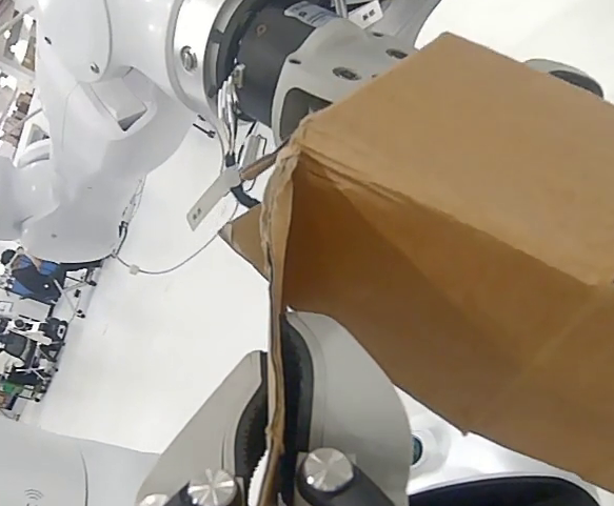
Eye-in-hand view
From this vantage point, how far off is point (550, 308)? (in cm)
11
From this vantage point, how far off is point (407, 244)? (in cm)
12
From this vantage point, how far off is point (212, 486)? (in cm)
8
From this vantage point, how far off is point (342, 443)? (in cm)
10
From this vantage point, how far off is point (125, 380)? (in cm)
342
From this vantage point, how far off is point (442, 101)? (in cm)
13
